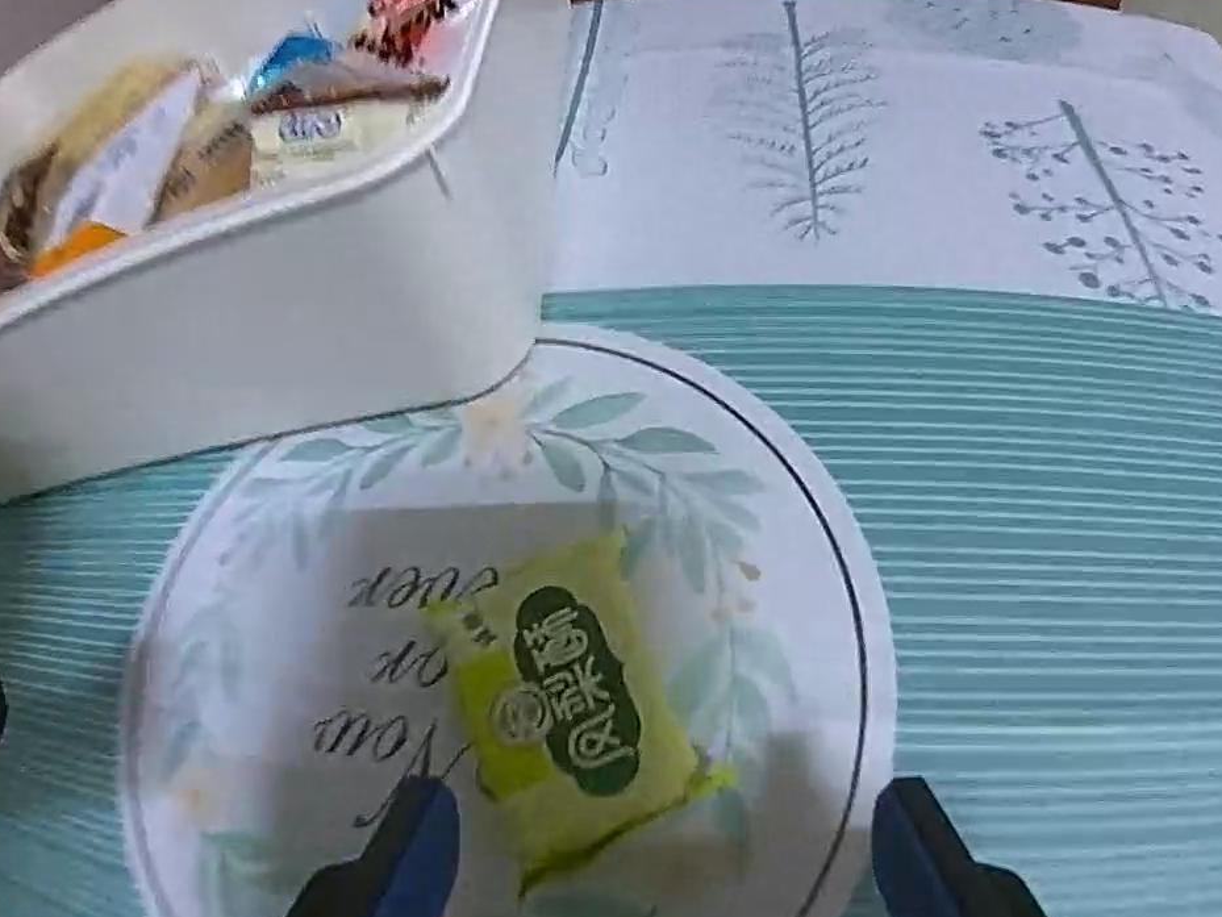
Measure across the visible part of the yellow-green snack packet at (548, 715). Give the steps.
Actual size ~ 3.9 cm
Edges: (476, 750), (653, 667)
Size in pixels = sqrt((653 - 476)**2 + (750 - 667)**2) = 195 px
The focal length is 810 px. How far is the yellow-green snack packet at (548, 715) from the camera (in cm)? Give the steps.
Depth = focal length * actual size / size in pixels = 810 * 3.9 / 195 = 16.2 cm
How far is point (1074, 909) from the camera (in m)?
0.137
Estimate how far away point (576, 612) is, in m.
0.160
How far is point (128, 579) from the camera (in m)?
0.205
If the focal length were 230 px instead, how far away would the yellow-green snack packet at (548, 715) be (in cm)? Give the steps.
Depth = focal length * actual size / size in pixels = 230 * 3.9 / 195 = 4.6 cm
